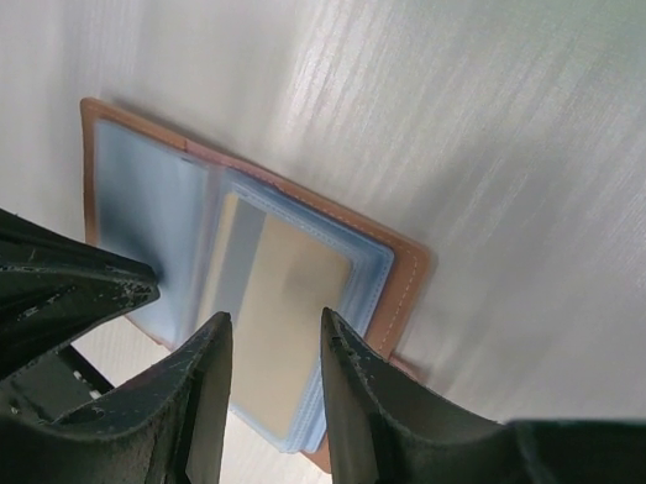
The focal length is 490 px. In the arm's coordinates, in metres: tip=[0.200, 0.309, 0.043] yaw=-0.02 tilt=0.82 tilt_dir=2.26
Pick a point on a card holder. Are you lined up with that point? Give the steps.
Card holder: pixel (235, 240)
Where the gripper would land if lowered straight down: (315, 299)
Error right in the picture ≈ -0.033 m
Error up in the picture ≈ 0.016 m
Picture right, in the arm's axes = (cos(yaw), sin(yaw)) = (cos(-0.02), sin(-0.02)) = (1.000, -0.020)
Picture up, in the arm's axes = (-sin(yaw), cos(yaw)) = (0.020, 1.000)
Move = error right × picture right + error up × picture up = -0.033 × (1.000, -0.020) + 0.016 × (0.020, 1.000) = (-0.033, 0.017) m
Goal = tip + move = (0.200, 0.309) + (-0.033, 0.017) = (0.167, 0.326) m
Distance to move = √((-0.033)² + 0.017²) = 0.037 m
Lined up (within 0.02 m)? 0.037 ≥ 0.02, so no
